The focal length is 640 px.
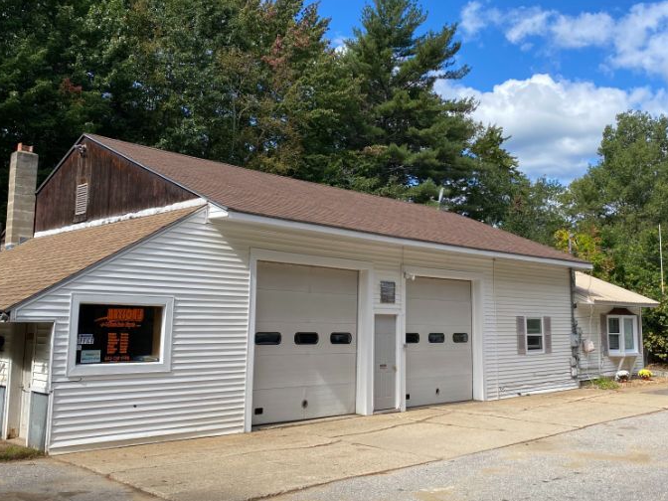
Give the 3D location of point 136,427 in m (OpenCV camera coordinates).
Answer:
(-2.72, 2.44, 8.95)

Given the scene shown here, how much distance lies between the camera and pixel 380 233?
38.7ft

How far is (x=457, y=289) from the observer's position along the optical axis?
14424 mm

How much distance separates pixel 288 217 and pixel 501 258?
254 inches

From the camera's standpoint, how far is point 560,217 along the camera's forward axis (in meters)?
45.9

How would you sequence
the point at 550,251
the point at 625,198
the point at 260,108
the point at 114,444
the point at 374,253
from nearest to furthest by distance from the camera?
the point at 114,444 → the point at 374,253 → the point at 550,251 → the point at 260,108 → the point at 625,198

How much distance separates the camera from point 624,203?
45808mm

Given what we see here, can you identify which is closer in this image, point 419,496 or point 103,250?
point 419,496

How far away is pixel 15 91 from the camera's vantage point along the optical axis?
1876cm

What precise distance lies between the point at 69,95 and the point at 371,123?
53.0 ft

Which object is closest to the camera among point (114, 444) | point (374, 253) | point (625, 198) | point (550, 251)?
point (114, 444)

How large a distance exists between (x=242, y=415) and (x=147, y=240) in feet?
10.3

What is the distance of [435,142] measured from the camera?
32.3 meters

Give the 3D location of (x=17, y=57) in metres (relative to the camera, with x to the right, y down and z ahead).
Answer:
(-9.67, -5.91, 19.44)

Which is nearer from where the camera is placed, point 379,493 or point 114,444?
point 379,493

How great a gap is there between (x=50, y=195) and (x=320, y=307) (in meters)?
6.92

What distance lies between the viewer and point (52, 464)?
770cm

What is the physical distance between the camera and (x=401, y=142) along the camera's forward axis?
33.0 m

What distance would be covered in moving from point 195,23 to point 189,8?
0.70 metres

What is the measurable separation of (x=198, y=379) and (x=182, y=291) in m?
1.34

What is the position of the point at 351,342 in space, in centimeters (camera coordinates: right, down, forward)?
(33, 173, 1208)

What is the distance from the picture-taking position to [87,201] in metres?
12.8

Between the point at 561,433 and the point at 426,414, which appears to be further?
the point at 426,414
